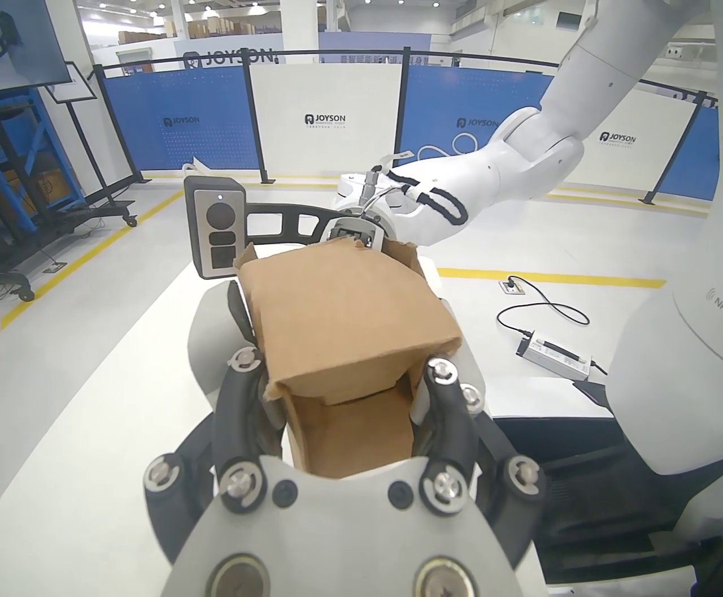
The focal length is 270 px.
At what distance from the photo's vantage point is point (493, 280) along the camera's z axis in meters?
1.655

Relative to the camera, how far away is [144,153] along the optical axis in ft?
9.485

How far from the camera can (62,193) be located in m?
2.177

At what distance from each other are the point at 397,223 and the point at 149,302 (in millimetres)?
1646

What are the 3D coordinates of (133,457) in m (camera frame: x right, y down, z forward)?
(-0.258, 0.186, 0.311)

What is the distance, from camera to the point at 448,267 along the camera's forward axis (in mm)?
1782

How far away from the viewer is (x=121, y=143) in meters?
2.783

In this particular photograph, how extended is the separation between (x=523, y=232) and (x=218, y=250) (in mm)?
2539

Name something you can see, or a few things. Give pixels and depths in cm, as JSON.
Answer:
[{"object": "carton", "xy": [339, 306], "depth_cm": 10.5}]

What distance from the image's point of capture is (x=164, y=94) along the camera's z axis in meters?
2.491

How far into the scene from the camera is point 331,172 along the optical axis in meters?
2.965

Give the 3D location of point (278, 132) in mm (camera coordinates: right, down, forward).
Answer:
(-688, -1752, 2706)

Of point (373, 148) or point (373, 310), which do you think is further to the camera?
point (373, 148)

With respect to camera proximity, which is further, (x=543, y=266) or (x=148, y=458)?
(x=543, y=266)

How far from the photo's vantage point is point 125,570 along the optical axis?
22.8 centimetres

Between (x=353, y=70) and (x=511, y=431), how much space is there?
2922 millimetres

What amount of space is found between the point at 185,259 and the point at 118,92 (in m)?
2.301

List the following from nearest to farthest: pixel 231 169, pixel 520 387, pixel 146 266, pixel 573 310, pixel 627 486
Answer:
pixel 627 486 → pixel 520 387 → pixel 573 310 → pixel 146 266 → pixel 231 169
